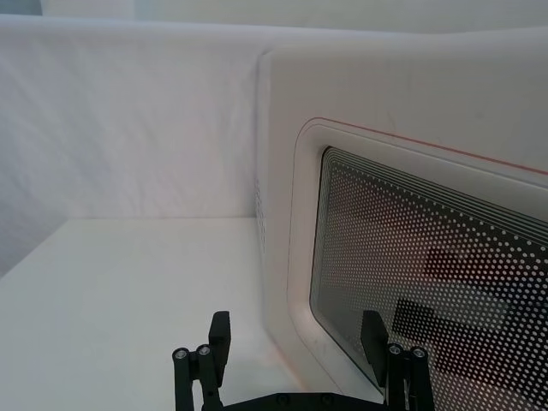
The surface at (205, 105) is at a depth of 51 cm.
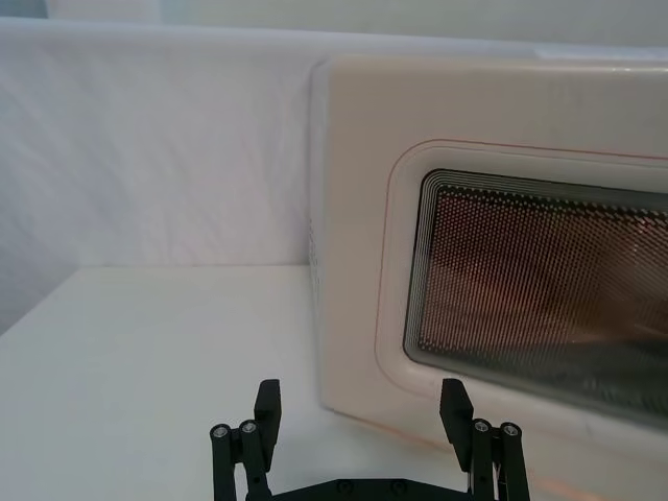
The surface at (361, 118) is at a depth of 22 cm.
